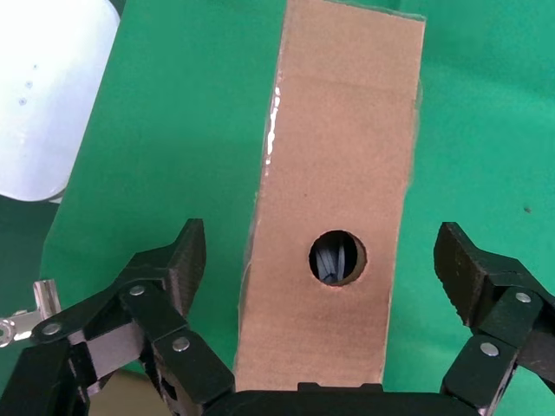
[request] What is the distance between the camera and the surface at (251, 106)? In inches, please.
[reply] Approximately 15.1 inches.
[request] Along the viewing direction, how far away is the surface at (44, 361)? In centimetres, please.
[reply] Around 8.2 centimetres.
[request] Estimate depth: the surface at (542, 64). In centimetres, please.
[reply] The surface at (542, 64) sits about 36.8 centimetres away.
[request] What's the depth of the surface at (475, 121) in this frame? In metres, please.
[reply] Depth: 0.371 metres.
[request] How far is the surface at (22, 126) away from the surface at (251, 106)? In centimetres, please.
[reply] About 61.7 centimetres apart.
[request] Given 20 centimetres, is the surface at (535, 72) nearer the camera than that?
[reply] no
